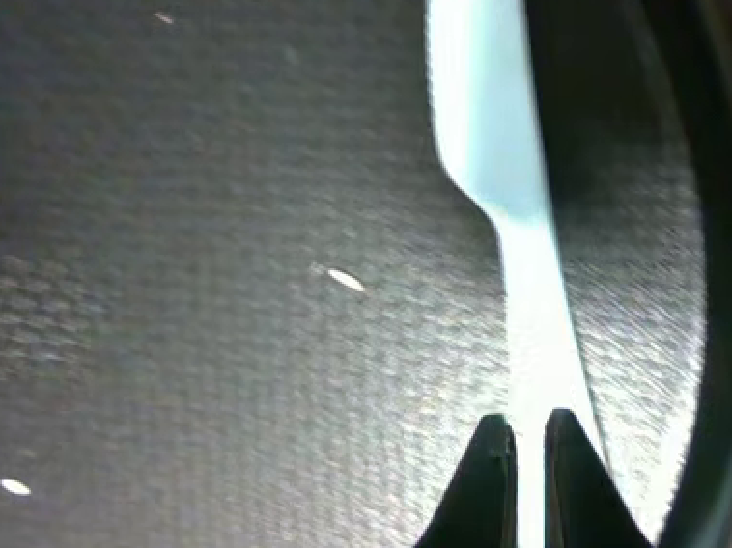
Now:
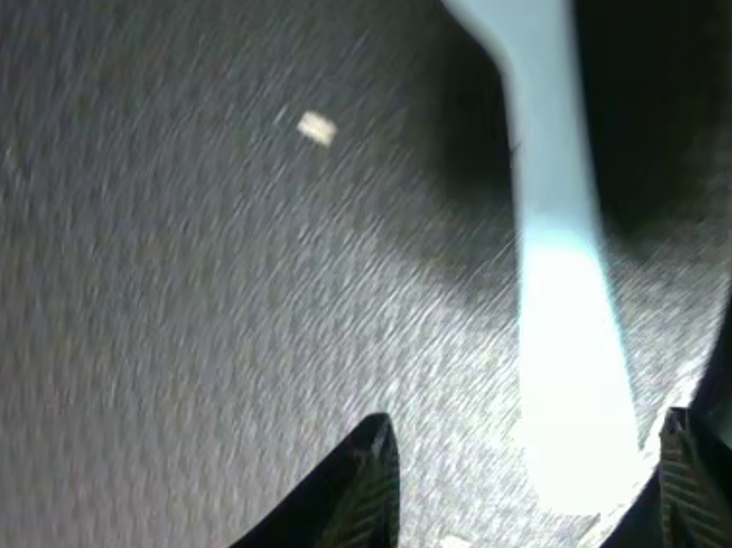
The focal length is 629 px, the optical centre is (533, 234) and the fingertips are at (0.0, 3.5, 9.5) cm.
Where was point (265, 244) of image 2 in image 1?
[302, 373]
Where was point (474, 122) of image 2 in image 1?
[472, 269]
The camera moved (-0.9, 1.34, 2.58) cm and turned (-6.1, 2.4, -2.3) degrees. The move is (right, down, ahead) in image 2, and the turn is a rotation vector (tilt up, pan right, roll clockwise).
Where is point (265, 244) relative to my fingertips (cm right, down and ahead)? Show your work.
Match in image 1: (302, 373)
Lens distortion: small
With the camera's turn undone = (302, 373) rotated by (6.1, -2.4, 2.3) degrees = (272, 296)
Shift in y = 296 - 244 = 52 px
Pixels from centre = 296 - 234 = 62 px
Depth = (focal length * move down - pixels from centre * move ahead) / shift = (629 * 1.34 - 62 * 2.58) / 52 = (842.86 - 159.96) / 52 = 682.9 / 52 = 13.1 cm
Right of the camera = (x - centre x) * depth / focal length = (265 - 533) * 13.1 / 629 = -5.6 cm
Down from the camera = (y - centre y) * depth / focal length = (244 - 234) * 13.1 / 629 = 0.2 cm
Offset = (right, down, depth) - fingertips = (-5.6, 0.2, 13.1) - (0.0, 3.5, 9.5) = (-5.6, -3.3, 3.6) cm
If I closed now, would that point be between the fingertips? no
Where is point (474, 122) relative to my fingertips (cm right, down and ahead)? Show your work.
Match in image 1: (472, 269)
Lens distortion: small
With the camera's turn undone = (472, 269) rotated by (6.1, -2.4, 2.3) degrees = (445, 199)
Shift in y = 199 - 122 = 77 px
Pixels from centre = 199 - 234 = -35 px
Depth = (focal length * move down - pixels from centre * move ahead) / shift = (629 * 1.34 - (-35) * 2.58) / 77 = (842.86 - (-90.3)) / 77 = 933.16 / 77 = 12.1 cm
Right of the camera = (x - centre x) * depth / focal length = (474 - 533) * 12.1 / 629 = -1.1 cm
Down from the camera = (y - centre y) * depth / focal length = (122 - 234) * 12.1 / 629 = -2.2 cm
Offset = (right, down, depth) - fingertips = (-1.1, -2.2, 12.1) - (0.0, 3.5, 9.5) = (-1.1, -5.7, 2.6) cm
If I closed now, would that point be between the fingertips? no
